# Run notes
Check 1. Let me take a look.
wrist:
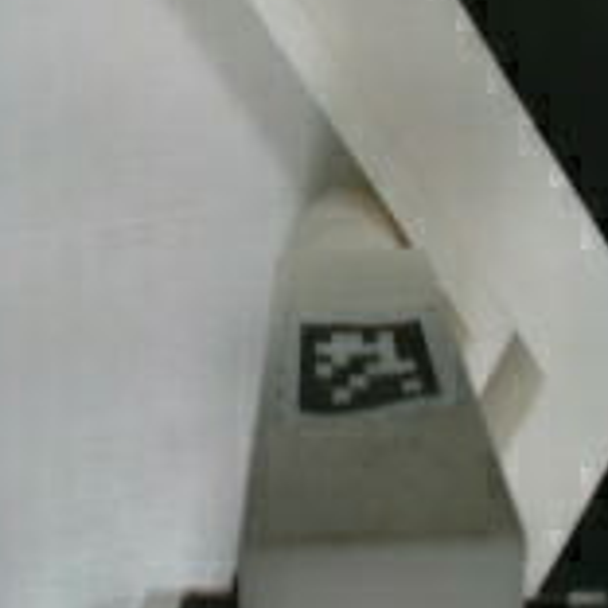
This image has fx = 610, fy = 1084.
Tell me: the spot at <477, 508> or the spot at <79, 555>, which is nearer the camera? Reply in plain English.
The spot at <477, 508> is the nearer one.
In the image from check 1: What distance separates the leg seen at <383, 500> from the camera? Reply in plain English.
I'd say 6.2 cm.
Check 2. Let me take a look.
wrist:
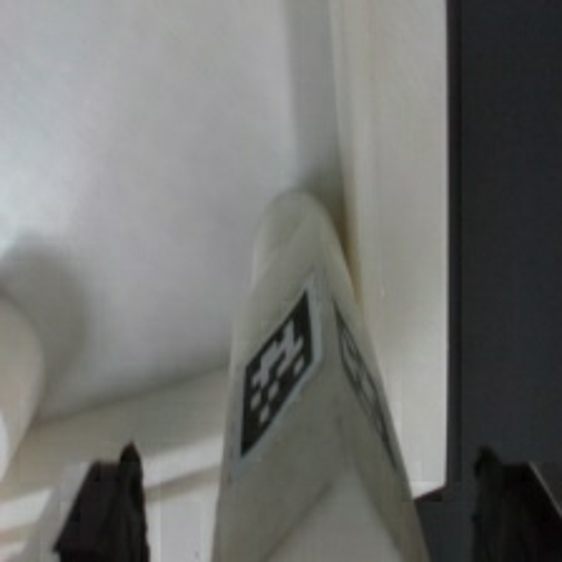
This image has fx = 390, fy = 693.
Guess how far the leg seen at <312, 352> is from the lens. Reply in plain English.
8.3 cm or so.
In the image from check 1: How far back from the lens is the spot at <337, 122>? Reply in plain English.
12.2 cm, roughly.
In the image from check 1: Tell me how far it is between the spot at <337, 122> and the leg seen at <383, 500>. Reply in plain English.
approx 6.7 cm
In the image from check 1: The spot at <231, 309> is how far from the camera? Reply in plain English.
The spot at <231, 309> sits about 15.5 cm away.
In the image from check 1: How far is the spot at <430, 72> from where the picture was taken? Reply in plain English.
Somewhere near 12.0 cm.
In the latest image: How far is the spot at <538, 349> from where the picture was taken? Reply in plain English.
Roughly 16.7 cm.
